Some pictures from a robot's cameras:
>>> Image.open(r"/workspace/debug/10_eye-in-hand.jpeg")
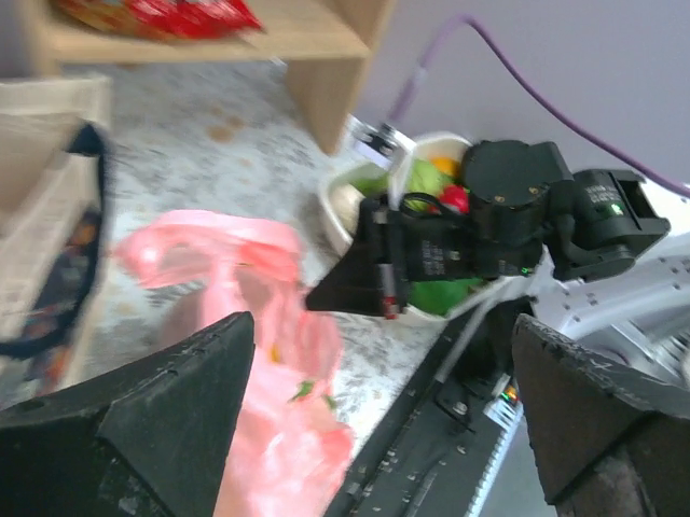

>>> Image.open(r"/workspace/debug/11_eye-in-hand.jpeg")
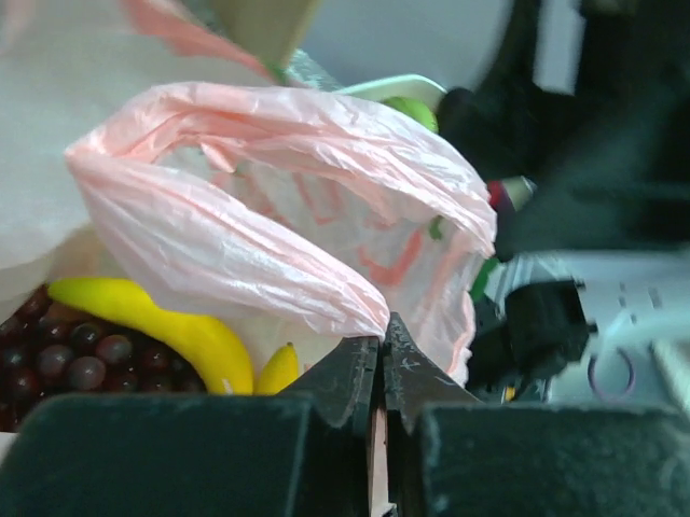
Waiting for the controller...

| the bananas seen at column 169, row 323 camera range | 0.327 m |
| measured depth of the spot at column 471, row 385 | 0.510 m |
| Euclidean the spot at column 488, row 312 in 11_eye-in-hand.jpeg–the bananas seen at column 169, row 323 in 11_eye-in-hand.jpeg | 0.378 m |
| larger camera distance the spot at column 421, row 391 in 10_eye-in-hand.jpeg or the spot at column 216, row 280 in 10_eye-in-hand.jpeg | the spot at column 421, row 391 in 10_eye-in-hand.jpeg |
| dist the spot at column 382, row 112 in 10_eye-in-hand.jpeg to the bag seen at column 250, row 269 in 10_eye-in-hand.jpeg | 0.619 m |
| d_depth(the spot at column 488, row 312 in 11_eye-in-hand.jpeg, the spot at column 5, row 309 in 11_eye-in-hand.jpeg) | 0.262 m |
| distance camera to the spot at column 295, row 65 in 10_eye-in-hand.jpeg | 0.828 m |
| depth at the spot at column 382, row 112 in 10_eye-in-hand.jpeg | 0.904 m |
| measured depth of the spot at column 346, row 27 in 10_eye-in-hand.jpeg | 0.652 m |
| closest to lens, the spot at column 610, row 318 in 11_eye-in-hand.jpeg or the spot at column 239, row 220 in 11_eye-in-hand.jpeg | the spot at column 239, row 220 in 11_eye-in-hand.jpeg |
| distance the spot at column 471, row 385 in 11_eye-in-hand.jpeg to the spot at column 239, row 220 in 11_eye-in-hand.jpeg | 0.445 m |
